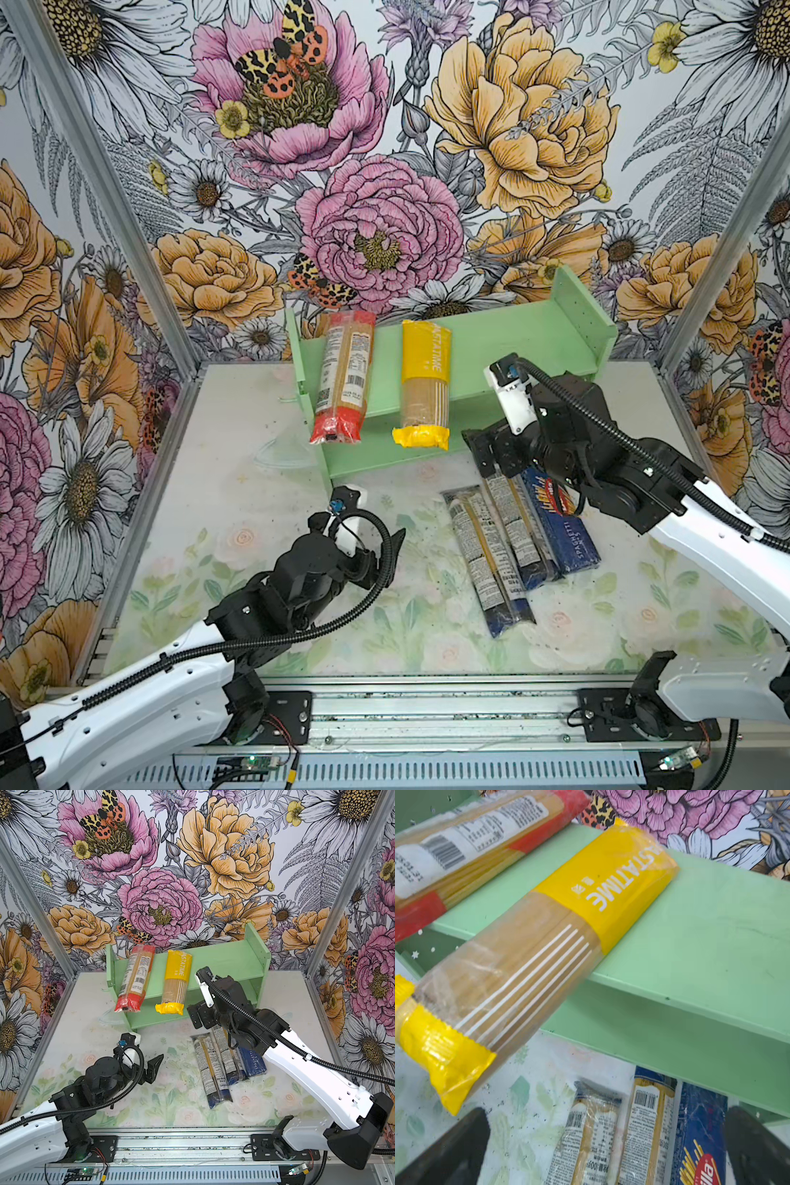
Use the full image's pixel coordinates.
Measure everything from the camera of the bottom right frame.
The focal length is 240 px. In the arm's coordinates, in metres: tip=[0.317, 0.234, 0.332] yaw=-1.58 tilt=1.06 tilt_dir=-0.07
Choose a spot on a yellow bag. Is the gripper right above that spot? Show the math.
Yellow bag: pixel (529, 956)
Where the gripper would land: (583, 1146)
Error right in the image ≈ -0.043 m
Error up in the image ≈ 0.081 m
Image right, in the arm's axes = (cos(yaw), sin(yaw)) = (cos(-1.58), sin(-1.58)) = (-0.009, -1.000)
Image up, in the arm's axes = (-sin(yaw), cos(yaw)) = (1.000, -0.009)
Move = error right × image right + error up × image up = -0.043 × (-0.009, -1.000) + 0.081 × (1.000, -0.009) = (0.081, 0.042) m
Goal = tip + move = (0.317, 0.234) + (0.081, 0.042) = (0.398, 0.276) m
Length of the move = √(0.081² + 0.042²) = 0.091 m
Lined up (within 0.02 m)? 0.091 ≥ 0.02, so no
